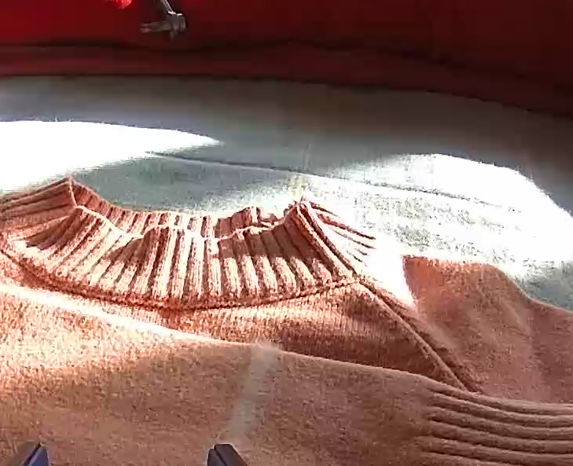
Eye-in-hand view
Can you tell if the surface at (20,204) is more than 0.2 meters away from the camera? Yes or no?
yes
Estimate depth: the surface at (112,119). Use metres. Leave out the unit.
0.42
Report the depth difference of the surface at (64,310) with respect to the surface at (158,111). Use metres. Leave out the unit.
-0.20
